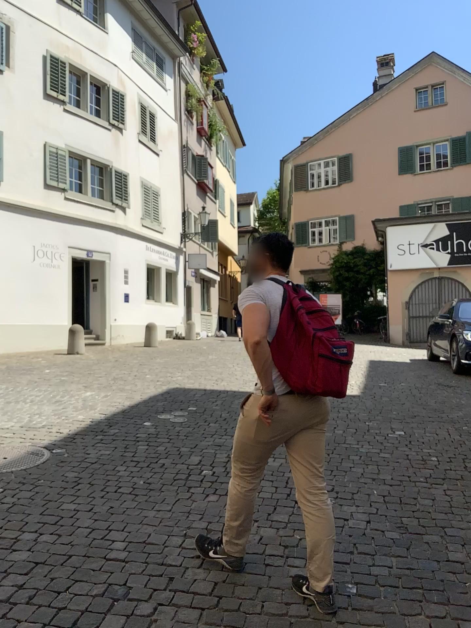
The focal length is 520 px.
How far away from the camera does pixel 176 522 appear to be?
127 inches

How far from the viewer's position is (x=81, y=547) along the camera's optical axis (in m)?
2.92

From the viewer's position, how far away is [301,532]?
3137 mm

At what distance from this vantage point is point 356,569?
106 inches

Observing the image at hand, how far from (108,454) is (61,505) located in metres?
1.04

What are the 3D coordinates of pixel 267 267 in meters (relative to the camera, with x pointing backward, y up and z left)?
(-2.47, 0.21, -0.15)

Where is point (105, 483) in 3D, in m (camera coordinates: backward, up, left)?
(-3.85, -1.26, 0.96)

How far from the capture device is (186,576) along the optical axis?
262 centimetres

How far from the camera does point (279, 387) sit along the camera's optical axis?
2.34 m

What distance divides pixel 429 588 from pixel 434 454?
213 centimetres

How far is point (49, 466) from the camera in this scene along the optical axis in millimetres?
4207

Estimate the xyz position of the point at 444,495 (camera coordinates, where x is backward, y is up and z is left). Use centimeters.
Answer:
(-361, -127, -143)

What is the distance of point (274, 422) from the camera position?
239 centimetres

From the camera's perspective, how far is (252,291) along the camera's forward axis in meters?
2.42

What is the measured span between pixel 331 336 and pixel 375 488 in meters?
1.90

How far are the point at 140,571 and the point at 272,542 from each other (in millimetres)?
763
